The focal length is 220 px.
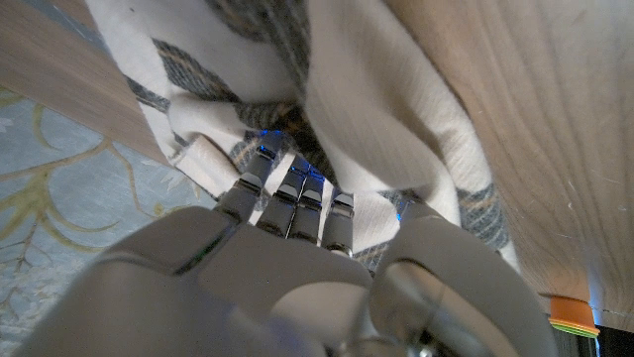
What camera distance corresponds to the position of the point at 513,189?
0.545ft

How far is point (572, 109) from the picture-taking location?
0.362 feet

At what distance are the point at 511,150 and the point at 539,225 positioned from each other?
108 mm

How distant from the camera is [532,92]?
0.11 m

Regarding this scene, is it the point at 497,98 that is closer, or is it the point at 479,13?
the point at 479,13

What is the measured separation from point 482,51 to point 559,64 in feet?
0.11

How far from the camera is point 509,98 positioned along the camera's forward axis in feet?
0.37

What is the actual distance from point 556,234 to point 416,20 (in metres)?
0.23

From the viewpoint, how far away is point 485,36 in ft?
0.31

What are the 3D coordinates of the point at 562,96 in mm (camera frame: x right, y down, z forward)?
(117, -40, 106)

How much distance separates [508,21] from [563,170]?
0.11 meters

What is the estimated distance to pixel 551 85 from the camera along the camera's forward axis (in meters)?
0.10

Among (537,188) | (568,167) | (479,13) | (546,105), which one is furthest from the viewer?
(537,188)

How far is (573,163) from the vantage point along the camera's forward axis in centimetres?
13.6

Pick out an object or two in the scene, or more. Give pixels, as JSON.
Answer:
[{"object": "cloth", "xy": [376, 129]}]

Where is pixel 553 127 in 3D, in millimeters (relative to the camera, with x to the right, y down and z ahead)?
(127, -30, 120)

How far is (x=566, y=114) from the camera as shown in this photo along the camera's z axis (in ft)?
0.37
